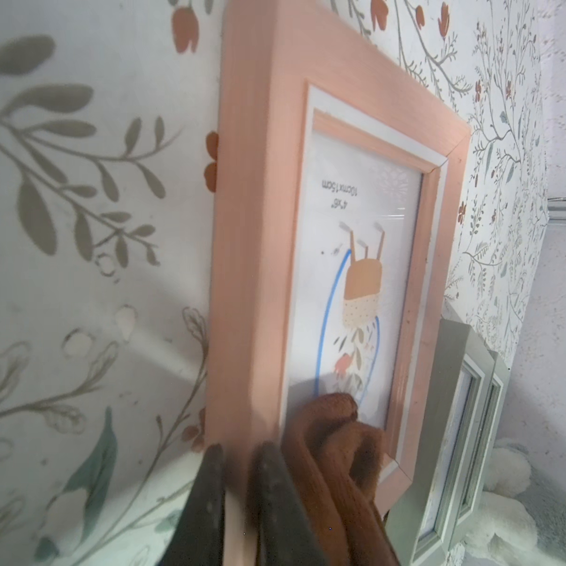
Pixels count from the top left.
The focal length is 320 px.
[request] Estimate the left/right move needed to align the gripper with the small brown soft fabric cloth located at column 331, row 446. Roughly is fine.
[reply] Maybe 3 cm to the right.
